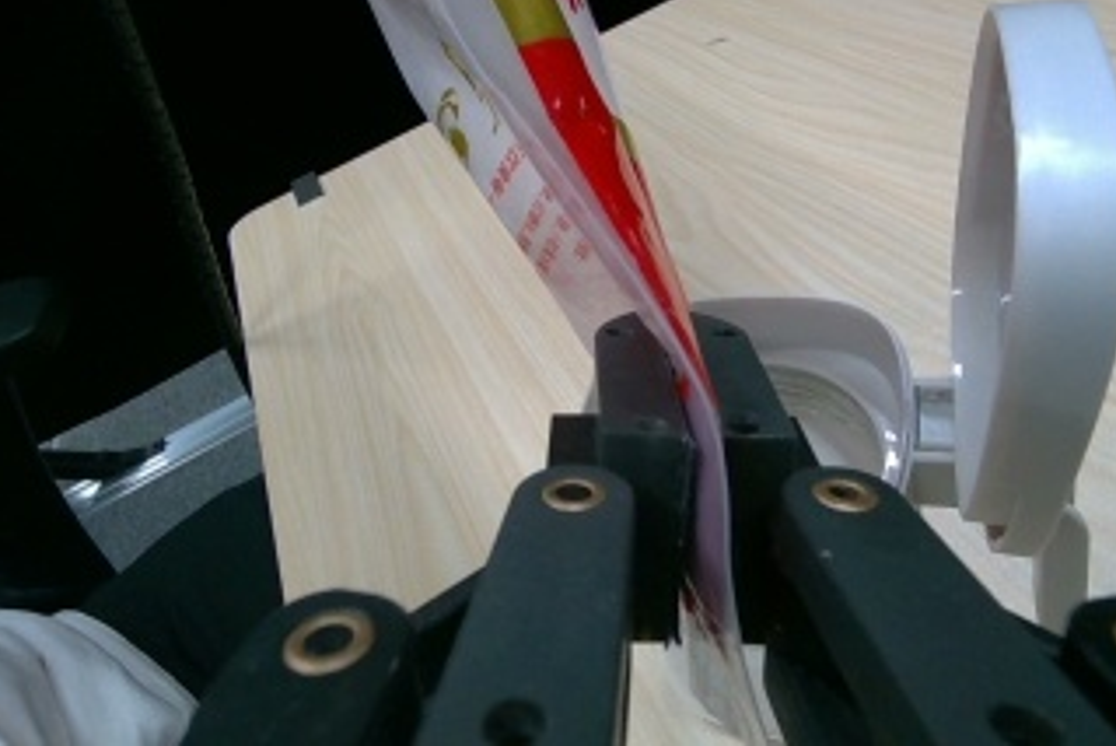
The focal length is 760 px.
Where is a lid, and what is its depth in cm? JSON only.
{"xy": [1044, 229], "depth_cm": 8.9}
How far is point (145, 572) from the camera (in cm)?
43.9
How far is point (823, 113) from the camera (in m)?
0.442
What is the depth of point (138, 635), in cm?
39.1
